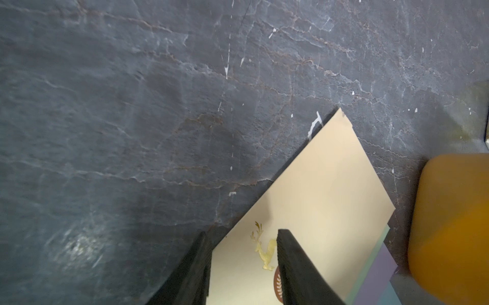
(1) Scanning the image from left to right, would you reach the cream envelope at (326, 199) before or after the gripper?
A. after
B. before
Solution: A
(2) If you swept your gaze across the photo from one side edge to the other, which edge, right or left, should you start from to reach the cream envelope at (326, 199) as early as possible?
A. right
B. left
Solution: A
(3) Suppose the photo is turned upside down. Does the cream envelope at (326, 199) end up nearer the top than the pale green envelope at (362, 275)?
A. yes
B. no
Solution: B
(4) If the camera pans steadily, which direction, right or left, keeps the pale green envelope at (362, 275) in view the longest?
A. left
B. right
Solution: B
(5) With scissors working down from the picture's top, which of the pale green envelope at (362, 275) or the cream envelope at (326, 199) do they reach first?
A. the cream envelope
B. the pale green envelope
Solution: A
